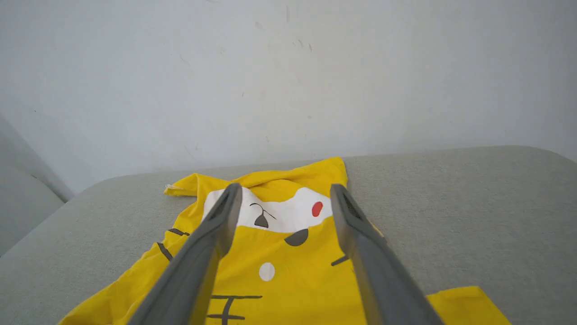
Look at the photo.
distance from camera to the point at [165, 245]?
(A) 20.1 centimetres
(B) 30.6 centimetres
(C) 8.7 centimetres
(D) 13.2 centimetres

B

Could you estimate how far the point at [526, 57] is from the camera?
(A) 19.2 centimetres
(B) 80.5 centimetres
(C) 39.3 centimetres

C

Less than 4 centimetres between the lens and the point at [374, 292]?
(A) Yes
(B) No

B

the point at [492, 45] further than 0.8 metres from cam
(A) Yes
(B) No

B

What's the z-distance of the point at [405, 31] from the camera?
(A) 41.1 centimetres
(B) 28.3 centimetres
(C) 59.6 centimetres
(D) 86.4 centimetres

A

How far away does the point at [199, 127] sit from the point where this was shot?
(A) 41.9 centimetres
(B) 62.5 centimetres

B

